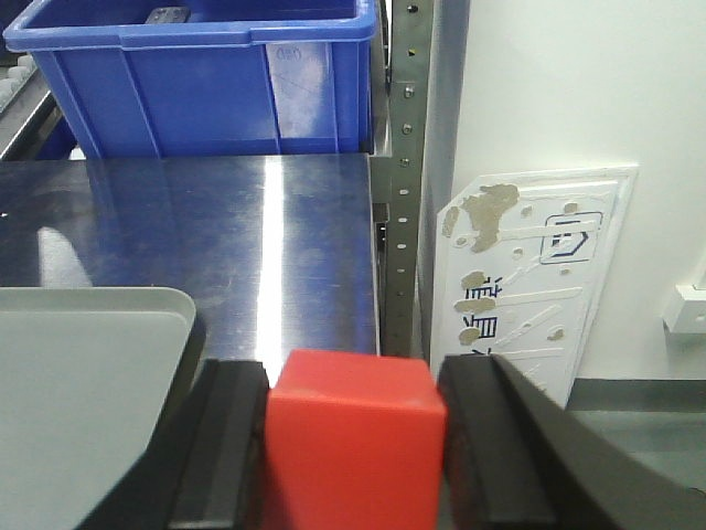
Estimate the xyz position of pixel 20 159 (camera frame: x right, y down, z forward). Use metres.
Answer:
(-0.408, -0.105, 0.672)

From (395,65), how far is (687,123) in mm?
466

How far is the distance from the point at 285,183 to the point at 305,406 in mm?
476

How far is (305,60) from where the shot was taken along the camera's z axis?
0.55 meters

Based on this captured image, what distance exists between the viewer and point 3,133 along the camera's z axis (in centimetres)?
67.8

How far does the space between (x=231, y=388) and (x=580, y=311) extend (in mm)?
1043

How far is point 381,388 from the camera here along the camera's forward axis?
101 mm

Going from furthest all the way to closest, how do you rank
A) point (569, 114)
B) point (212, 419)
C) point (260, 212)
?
point (569, 114) → point (260, 212) → point (212, 419)

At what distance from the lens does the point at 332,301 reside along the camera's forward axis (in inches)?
16.48

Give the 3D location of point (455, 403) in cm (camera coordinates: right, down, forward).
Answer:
(1.8, 2.8, 9.7)

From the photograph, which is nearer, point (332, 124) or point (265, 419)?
point (265, 419)

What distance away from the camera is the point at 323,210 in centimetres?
52.0

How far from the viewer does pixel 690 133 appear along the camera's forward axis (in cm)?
83.0

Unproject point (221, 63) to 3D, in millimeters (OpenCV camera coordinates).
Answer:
(-132, -182, 547)

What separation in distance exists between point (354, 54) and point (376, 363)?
0.49 meters

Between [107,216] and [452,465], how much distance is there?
49.9 centimetres

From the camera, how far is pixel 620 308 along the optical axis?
106.4 cm

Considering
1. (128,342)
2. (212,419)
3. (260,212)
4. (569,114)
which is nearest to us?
(212,419)

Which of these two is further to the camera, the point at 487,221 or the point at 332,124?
the point at 487,221

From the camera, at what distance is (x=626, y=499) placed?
0.213ft

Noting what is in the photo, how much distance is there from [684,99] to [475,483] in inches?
34.93

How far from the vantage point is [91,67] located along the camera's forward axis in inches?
21.51

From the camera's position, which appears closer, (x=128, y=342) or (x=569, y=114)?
(x=128, y=342)
